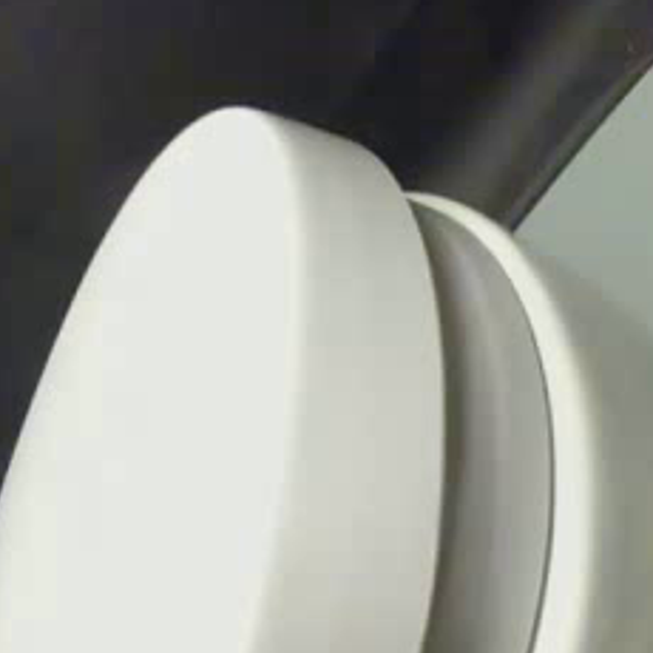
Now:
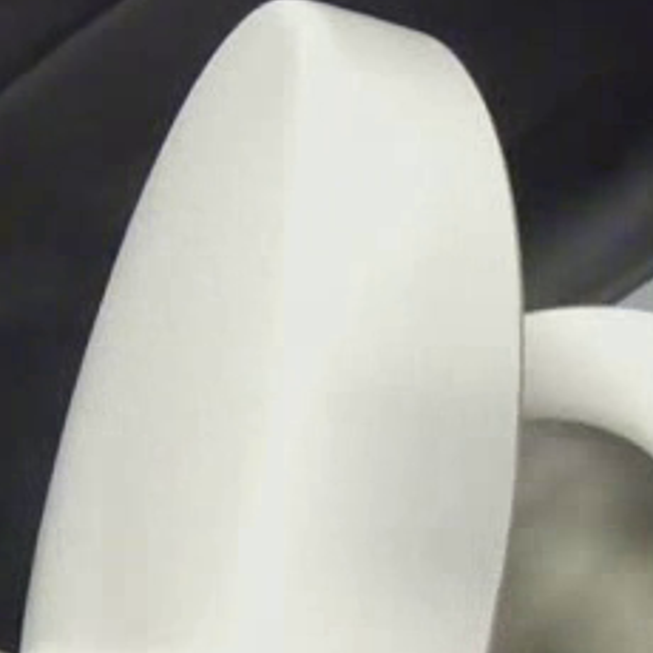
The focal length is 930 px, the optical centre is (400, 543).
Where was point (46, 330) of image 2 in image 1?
[0, 377]
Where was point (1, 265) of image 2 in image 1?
out of view
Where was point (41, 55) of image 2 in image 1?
out of view
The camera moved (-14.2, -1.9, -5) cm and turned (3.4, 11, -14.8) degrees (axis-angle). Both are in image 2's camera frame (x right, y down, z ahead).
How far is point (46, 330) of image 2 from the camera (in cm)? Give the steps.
Same point in image 1: (0, 377)
Lens distortion: too large to triangulate
Depth by eye: about 76.4 cm
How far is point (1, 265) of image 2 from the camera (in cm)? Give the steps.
Same point in image 1: out of view, so can't triangulate
Depth by eye: about 70.0 cm
